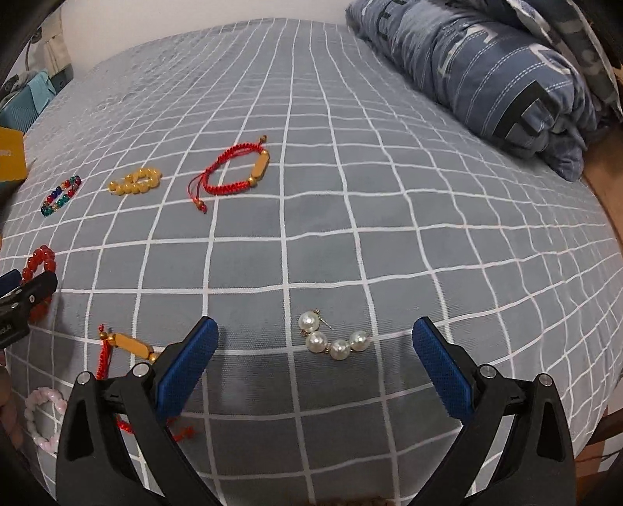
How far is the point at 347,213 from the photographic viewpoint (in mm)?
172

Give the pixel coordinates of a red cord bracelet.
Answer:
[234,171]

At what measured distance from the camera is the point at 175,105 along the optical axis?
280mm

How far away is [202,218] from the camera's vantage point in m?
0.158

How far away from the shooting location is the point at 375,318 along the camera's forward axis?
13.5 cm

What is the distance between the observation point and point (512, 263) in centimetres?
15.9

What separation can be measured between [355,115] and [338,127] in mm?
51

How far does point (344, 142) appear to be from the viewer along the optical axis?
0.736 ft

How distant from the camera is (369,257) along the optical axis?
0.509 feet

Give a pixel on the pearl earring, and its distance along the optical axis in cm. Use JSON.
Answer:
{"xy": [339, 350], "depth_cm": 12.2}

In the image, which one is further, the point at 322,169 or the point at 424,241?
the point at 322,169

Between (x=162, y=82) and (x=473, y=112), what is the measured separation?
0.642m

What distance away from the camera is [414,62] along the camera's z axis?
0.366 m

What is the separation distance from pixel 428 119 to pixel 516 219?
0.711 ft

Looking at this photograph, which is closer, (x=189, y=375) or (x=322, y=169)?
(x=189, y=375)

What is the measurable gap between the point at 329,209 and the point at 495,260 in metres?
0.145

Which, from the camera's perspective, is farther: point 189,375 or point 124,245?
point 124,245

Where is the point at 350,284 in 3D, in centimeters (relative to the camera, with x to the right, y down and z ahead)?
(2.0, 1.9, 14.5)

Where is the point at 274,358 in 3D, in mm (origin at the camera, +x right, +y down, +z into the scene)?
(-23, 57, 119)
